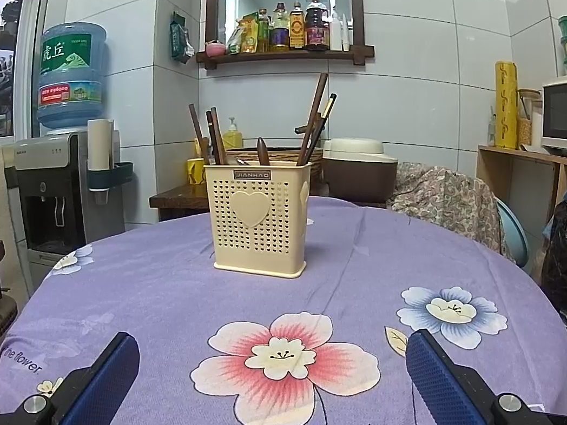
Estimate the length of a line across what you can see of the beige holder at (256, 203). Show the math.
Actual size: about 13.6 cm
Opposite edges: (210, 215), (306, 220)
Apparent size = sqrt((306 - 210)^2 + (220 - 215)^2) = 96 px
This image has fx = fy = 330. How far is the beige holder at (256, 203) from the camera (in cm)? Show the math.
Distance from the camera = focal length * actual size / apparent size = 330 * 13.6 / 96 = 46.8 cm
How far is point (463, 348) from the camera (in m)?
0.283
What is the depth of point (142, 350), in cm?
29.8
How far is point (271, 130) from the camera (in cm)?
140.6
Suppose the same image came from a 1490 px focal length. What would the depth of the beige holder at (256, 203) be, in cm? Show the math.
Distance from the camera = focal length * actual size / apparent size = 1490 * 13.6 / 96 = 211.1 cm
